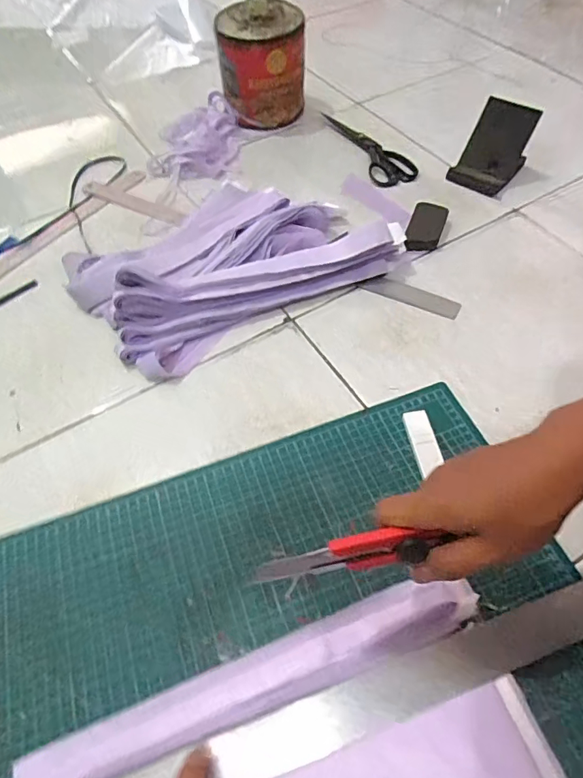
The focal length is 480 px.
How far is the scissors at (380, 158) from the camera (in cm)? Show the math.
Edge pixels: (322, 116), (418, 169)
Actual size across the view ≈ 18.7 cm
Apparent size = sqrt((418 - 322)^2 + (169 - 116)^2) = 110 px
Depth = focal length * actual size / apparent size = 480 * 18.7 / 110 = 81.6 cm
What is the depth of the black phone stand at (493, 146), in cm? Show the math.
Edge pixels: (522, 104), (473, 191)
Actual size across the view ≈ 15.3 cm
Apparent size = sqrt((522 - 473)^2 + (191 - 104)^2) = 100 px
Depth = focal length * actual size / apparent size = 480 * 15.3 / 100 = 73.4 cm
